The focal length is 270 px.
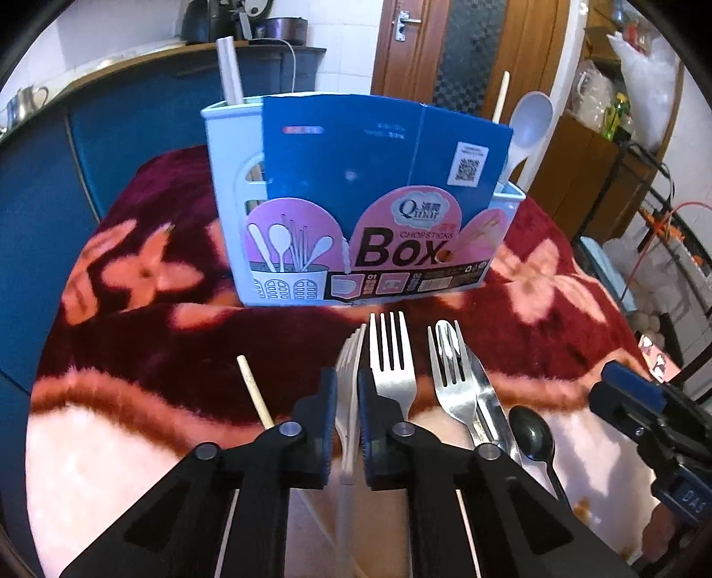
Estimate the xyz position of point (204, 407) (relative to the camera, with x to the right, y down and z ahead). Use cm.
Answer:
(-7.3, 5.2, 11.8)

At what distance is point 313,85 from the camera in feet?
3.473

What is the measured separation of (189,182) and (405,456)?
0.330 metres

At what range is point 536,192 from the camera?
39.93 inches

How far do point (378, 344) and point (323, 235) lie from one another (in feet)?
0.218

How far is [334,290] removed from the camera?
6.29 inches

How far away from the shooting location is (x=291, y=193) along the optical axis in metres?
0.112

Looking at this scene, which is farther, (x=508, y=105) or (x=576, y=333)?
(x=508, y=105)

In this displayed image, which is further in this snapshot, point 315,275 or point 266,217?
point 315,275

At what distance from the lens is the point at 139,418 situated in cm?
10.6

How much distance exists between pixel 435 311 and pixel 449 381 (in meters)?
0.052

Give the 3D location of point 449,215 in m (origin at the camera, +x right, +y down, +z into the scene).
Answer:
(0.052, -0.047, 0.132)

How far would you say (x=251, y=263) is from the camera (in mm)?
141

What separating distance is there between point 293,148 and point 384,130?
0.038 metres

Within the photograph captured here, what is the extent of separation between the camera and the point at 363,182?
0.366 feet

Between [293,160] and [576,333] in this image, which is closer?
[293,160]

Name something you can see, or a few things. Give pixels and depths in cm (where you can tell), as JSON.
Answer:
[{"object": "white spoon", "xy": [527, 125], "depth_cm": 12.8}, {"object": "white plastic fork", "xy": [349, 374]}, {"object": "steel fork", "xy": [392, 360], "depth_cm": 14.8}, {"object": "black spoon", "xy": [532, 434], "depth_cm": 11.6}, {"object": "chopstick", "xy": [256, 391], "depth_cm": 12.3}, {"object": "knife", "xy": [485, 400], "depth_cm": 13.2}]

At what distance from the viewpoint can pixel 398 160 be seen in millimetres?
106
